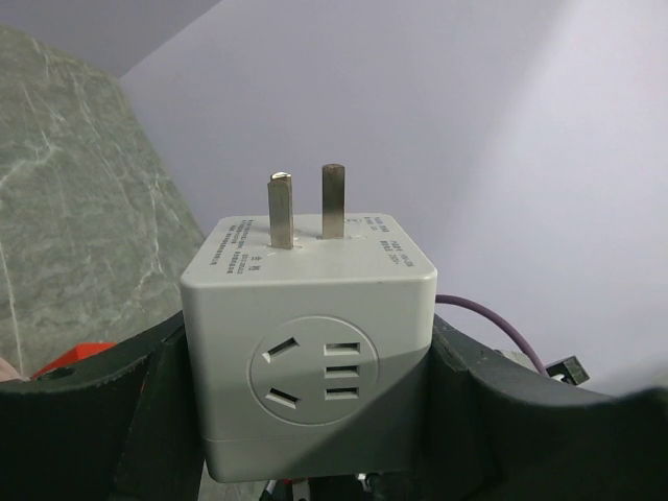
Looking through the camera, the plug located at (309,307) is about 89 millimeters away.
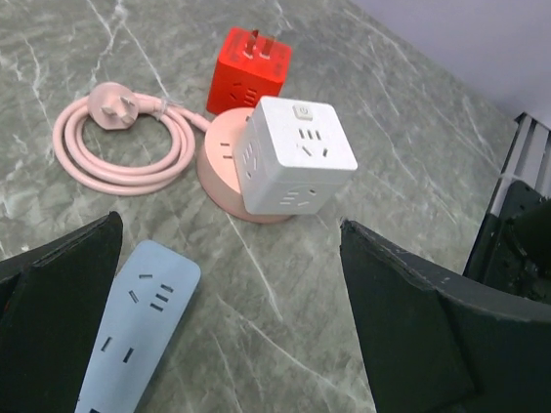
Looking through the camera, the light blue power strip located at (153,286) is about 222 millimeters away.
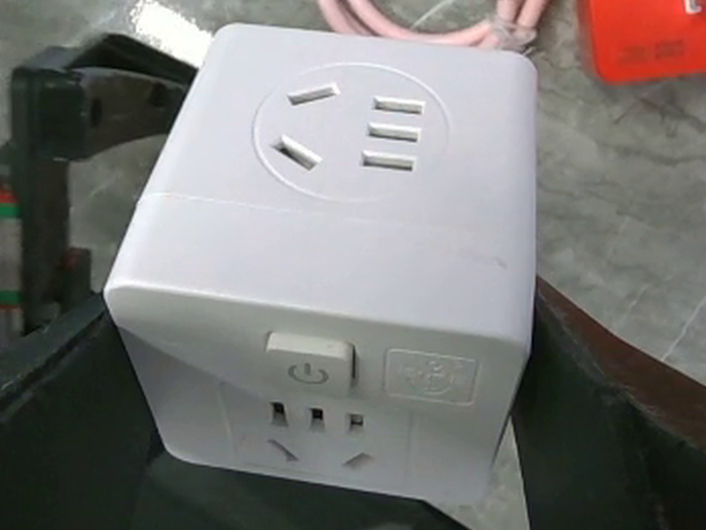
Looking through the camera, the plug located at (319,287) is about 107 millimeters away.
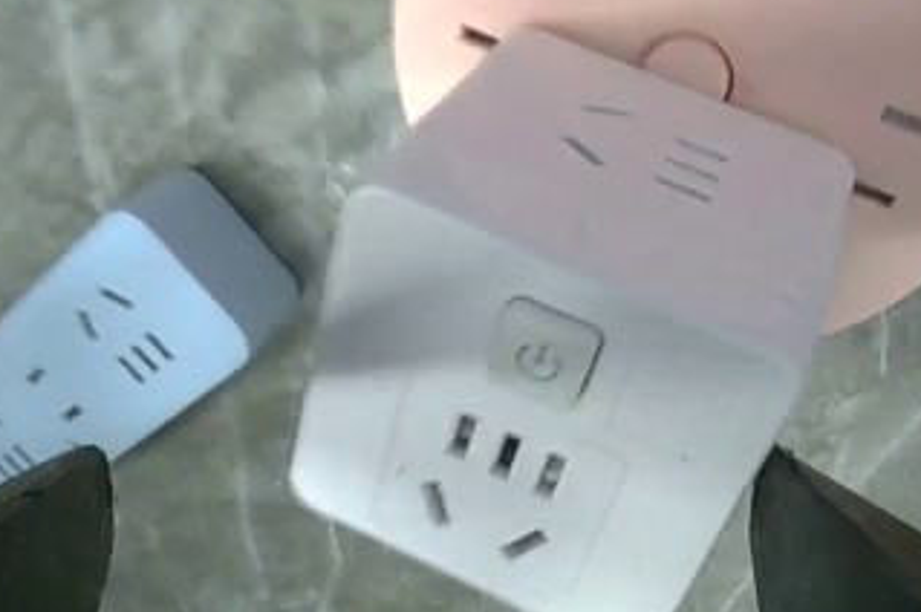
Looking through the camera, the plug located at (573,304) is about 134 millimeters away.
